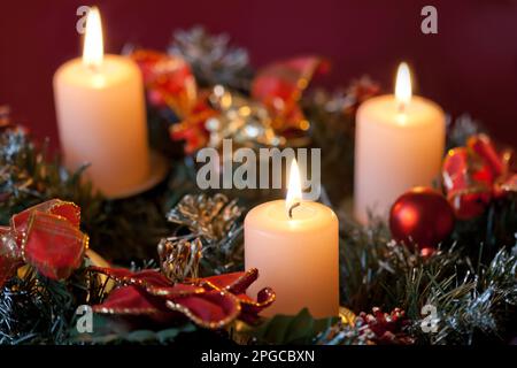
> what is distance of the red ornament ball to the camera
72.2 cm.
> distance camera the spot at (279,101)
87.7 cm.
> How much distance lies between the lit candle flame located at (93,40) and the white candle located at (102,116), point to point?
4.7 cm.
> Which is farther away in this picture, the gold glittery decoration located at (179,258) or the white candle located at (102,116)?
The white candle.
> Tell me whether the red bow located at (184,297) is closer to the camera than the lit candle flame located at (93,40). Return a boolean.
True
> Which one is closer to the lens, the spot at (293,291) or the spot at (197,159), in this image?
The spot at (293,291).
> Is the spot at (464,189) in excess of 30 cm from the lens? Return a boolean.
True
